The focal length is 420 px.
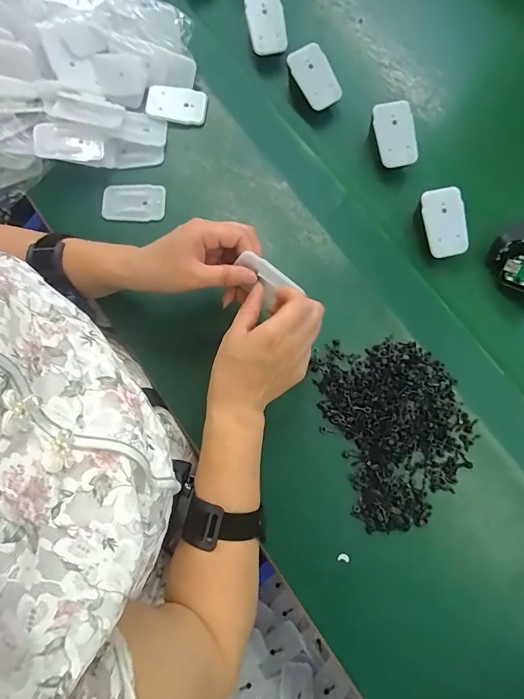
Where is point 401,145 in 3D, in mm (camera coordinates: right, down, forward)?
(154, -227, 467)

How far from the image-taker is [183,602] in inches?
12.42

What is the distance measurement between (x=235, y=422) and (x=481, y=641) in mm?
300

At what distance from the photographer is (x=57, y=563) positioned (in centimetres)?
19.3

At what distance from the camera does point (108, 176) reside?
1.550ft

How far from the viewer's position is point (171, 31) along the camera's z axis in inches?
18.55

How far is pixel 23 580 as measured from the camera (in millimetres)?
173

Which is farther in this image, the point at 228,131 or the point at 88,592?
the point at 228,131

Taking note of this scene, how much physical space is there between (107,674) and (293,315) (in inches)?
9.85

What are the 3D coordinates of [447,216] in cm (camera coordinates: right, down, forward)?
(19.4, -13.9, 44.2)

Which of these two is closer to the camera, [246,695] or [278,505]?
[278,505]

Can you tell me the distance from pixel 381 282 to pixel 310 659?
533mm

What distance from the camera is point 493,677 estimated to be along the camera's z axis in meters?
0.371

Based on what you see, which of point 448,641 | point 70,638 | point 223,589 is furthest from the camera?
point 448,641

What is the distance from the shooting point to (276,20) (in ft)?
1.622

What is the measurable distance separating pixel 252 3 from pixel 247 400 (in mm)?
468

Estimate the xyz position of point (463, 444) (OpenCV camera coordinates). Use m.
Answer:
(0.200, 0.094, 0.417)

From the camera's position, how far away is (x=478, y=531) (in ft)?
1.320

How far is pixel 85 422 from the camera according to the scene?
0.822 feet

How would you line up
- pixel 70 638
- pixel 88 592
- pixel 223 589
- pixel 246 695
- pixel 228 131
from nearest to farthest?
pixel 70 638 → pixel 88 592 → pixel 223 589 → pixel 228 131 → pixel 246 695

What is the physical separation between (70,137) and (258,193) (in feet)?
0.683

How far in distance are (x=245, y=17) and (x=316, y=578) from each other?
2.045ft

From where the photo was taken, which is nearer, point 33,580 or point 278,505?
point 33,580
